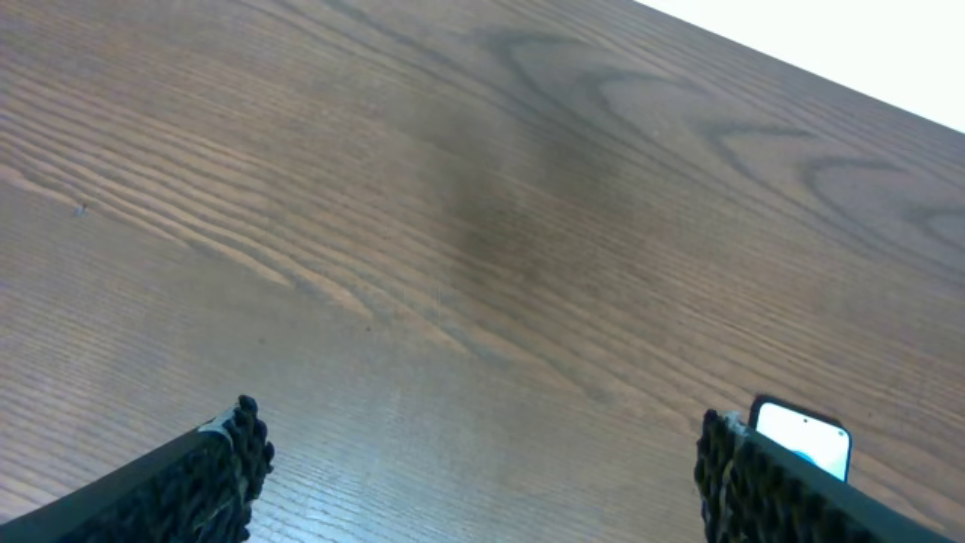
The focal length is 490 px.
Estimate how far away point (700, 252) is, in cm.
39.1
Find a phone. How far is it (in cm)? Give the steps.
Location: (811, 435)
Opposite edges: (754, 401), (849, 456)
Size in pixels = √((849 − 754)² + (456 − 401)²) = 110 px
True size ≈ 7.7 cm
Depth = focal length × true size ÷ size in pixels = 490 × 7.7 ÷ 110 = 34.3 cm
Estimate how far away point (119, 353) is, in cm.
31.9
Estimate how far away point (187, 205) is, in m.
0.349
